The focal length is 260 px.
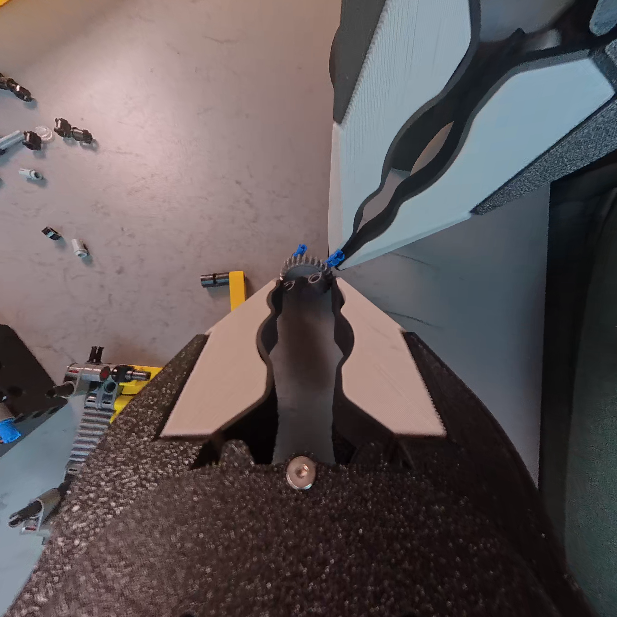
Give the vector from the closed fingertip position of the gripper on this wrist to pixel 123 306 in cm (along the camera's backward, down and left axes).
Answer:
(0.4, 1.3, 10.6)

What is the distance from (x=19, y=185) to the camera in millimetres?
157

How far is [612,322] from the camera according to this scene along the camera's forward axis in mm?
123

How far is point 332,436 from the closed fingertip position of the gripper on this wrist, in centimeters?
8.7

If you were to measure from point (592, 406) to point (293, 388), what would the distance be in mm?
139

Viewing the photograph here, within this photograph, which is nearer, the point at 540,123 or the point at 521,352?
the point at 540,123

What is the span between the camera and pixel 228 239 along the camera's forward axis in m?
0.159

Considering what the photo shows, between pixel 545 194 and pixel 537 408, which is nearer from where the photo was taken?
pixel 537 408

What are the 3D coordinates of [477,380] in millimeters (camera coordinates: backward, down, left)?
(-153, 43, -99)

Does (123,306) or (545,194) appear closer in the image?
(123,306)

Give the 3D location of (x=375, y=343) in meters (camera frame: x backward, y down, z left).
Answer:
(-0.091, 0.012, -0.023)

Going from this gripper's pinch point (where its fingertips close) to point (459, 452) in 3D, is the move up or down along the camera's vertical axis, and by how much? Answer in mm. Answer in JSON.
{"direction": "down", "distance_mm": 48}

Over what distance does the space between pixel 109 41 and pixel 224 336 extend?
9.25 inches

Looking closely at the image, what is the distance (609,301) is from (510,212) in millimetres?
76

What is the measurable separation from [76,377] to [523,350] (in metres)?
0.241

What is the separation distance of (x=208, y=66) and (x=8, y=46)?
0.131 m

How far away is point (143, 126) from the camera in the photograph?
0.168 meters

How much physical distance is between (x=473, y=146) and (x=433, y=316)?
9.8cm

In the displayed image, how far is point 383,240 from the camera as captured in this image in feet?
0.372

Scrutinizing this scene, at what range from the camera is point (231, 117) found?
0.568 ft

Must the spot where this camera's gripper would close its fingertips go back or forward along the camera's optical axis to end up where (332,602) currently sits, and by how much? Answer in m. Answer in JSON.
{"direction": "back", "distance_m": 0.115}

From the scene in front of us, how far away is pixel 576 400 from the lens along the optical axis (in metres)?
0.123

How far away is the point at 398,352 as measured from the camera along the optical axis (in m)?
0.087

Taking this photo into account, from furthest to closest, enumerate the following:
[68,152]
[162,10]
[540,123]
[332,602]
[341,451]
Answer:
1. [162,10]
2. [68,152]
3. [341,451]
4. [540,123]
5. [332,602]

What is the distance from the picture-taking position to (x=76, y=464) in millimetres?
127

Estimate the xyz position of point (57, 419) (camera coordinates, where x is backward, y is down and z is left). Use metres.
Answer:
(-0.137, 0.059, 0.133)

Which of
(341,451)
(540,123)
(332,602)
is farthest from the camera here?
(341,451)
